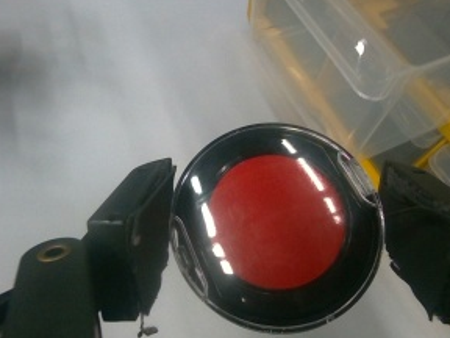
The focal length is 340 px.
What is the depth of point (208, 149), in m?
0.09
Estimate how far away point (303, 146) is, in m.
0.09
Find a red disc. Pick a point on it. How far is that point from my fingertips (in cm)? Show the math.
Where the fingertips would meet: pixel (268, 191), depth ≈ 11.2 cm
Red disc: pixel (275, 221), depth ≈ 8.2 cm
Forward = object depth - fingertip depth = 8.2 - 11.2 = -3.0 cm
Right of the fingertips ≈ -0.1 cm
Down from the fingertips ≈ 0.5 cm
Total distance = √(forward² + right² + down²) = √((-3.0)² + (-0.1)² + 0.5²) = 3.0 cm
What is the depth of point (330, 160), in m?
0.09
